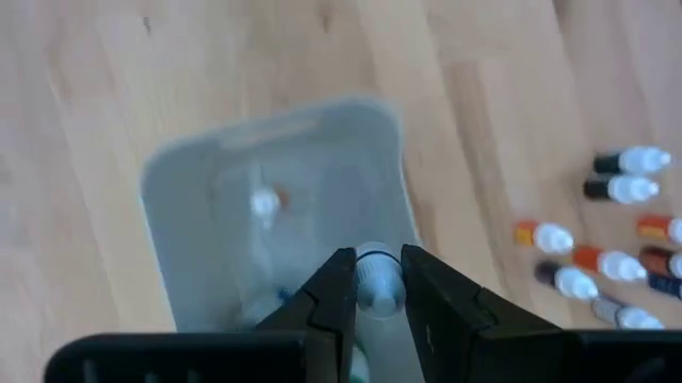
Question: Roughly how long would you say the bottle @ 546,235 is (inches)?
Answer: 1.6

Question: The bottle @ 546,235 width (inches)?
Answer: 0.8

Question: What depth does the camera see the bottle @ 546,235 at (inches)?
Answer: 9.0

